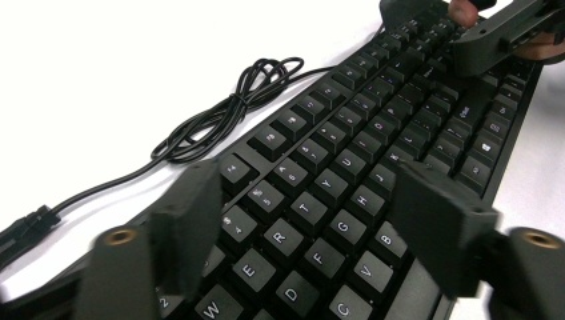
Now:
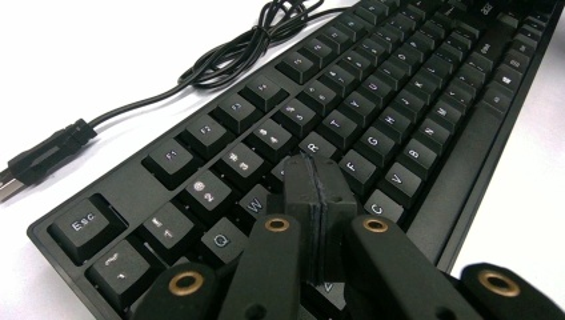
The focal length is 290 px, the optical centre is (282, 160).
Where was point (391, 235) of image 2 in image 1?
on the gripper
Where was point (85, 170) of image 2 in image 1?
[45, 259]
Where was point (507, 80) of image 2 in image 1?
[486, 147]
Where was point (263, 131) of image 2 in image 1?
[227, 220]
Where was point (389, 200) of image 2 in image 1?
[357, 298]
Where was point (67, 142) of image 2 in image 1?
[25, 233]
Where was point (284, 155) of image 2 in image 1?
[247, 248]
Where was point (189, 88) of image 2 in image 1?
[163, 163]
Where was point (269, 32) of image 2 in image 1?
[247, 99]
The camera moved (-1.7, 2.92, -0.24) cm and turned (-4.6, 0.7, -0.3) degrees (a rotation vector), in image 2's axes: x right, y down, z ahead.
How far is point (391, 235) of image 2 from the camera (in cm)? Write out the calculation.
Same point in image 1: it moves with the camera, so can't triangulate
Depth by eye ≈ 5.4 cm
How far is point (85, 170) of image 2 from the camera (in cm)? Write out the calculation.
Same point in image 1: (45, 259)
Lens distortion: small
Without the rotation = (45, 259) rotated by (4.6, -0.7, 0.3) degrees = (44, 233)
Parallax in y = 233 - 170 = 63 px
Pixels from centre = 233 - 160 = 73 px
Depth = (focal length × move down - pixels from centre × move ahead) / parallax = (290 × 2.92 - 73 × (-0.24)) / 63 = (846.8 - (-17.52)) / 63 = 864.32 / 63 = 13.7 cm
